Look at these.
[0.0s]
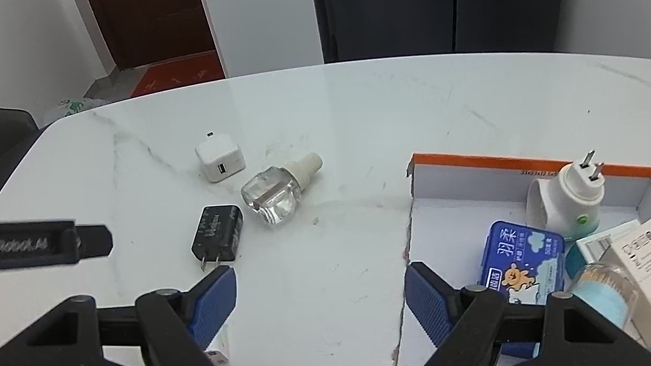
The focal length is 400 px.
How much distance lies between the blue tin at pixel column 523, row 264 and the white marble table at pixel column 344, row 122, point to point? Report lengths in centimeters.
I'd say 24.9 centimeters.
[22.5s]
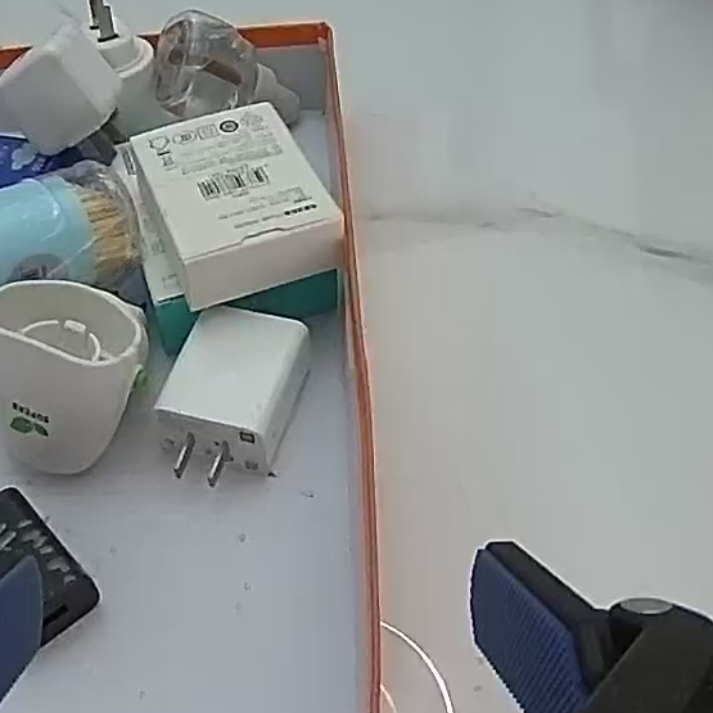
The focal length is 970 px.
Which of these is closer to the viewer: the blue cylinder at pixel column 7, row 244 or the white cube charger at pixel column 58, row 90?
The blue cylinder.
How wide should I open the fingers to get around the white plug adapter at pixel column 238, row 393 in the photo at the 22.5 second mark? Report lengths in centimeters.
Approximately 4.3 centimeters.
